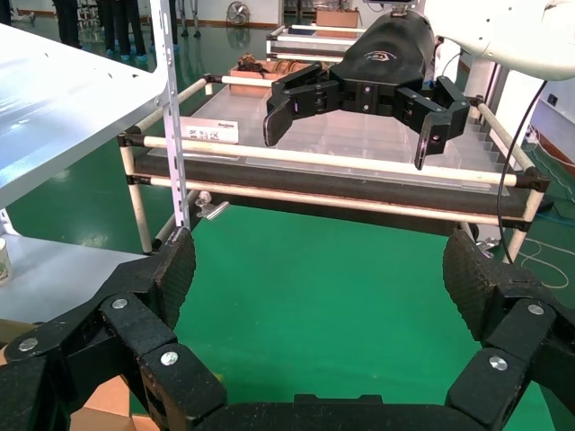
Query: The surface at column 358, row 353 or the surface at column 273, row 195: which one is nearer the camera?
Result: Closer: the surface at column 358, row 353
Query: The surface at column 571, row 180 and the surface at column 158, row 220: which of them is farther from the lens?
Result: The surface at column 571, row 180, by depth.
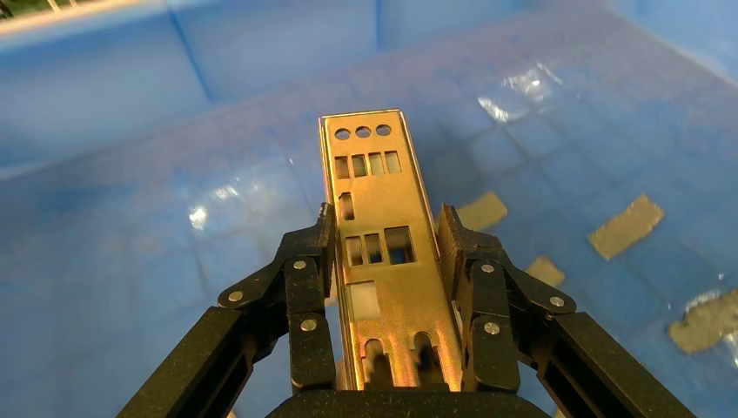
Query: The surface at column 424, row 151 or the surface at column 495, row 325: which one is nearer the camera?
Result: Closer: the surface at column 495, row 325
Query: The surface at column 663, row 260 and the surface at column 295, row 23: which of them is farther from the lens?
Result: The surface at column 295, row 23, by depth.
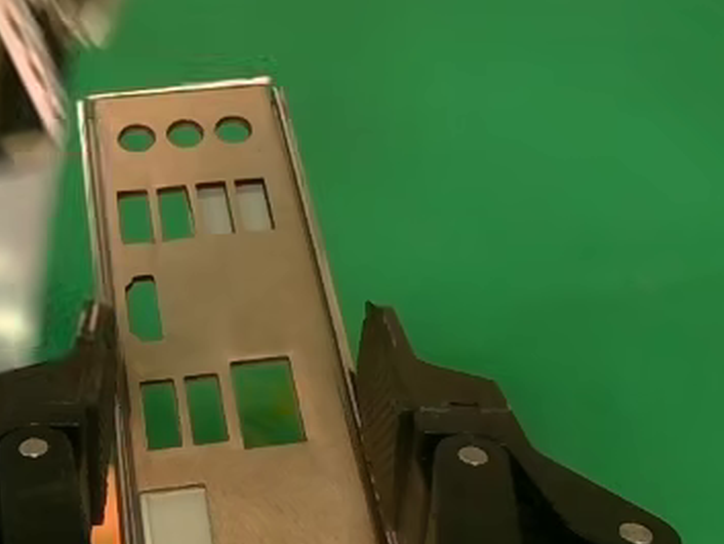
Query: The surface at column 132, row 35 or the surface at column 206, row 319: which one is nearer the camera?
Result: Closer: the surface at column 206, row 319
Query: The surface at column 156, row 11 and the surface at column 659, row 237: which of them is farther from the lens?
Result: The surface at column 156, row 11, by depth.
